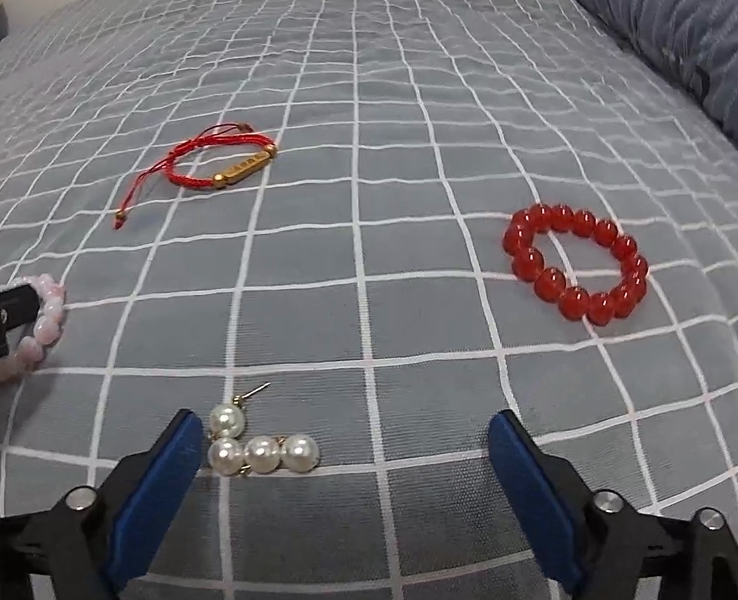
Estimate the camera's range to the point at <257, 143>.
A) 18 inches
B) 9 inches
B) 9 inches
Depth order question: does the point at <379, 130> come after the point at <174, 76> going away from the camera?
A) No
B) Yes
A) No
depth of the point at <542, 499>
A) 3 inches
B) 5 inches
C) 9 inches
A) 3 inches
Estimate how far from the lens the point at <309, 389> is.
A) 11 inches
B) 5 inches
B) 5 inches
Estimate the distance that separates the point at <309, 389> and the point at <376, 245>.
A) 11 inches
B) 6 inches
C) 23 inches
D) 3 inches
D) 3 inches
